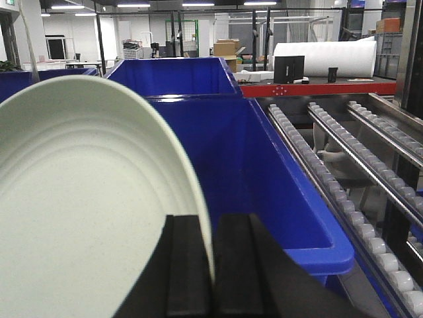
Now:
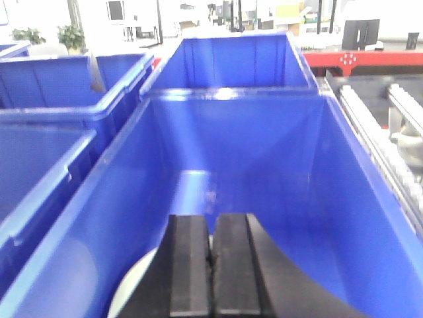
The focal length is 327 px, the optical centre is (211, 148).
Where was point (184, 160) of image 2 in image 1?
hidden
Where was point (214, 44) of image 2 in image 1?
[154, 65]
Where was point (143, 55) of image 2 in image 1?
[87, 69]
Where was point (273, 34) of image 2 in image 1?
[207, 58]
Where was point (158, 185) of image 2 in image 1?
hidden
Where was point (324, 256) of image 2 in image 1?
hidden
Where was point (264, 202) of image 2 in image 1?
hidden
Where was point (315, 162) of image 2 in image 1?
[244, 156]
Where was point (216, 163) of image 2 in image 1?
hidden
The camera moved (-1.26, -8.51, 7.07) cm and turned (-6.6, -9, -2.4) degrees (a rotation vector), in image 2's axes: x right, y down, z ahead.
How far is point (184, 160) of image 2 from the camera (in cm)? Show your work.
Match in image 1: hidden, so can't triangulate
Depth by eye ≈ 67.0 cm
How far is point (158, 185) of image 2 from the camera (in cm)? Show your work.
Match in image 1: hidden, so can't triangulate
Depth by eye ≈ 64.3 cm
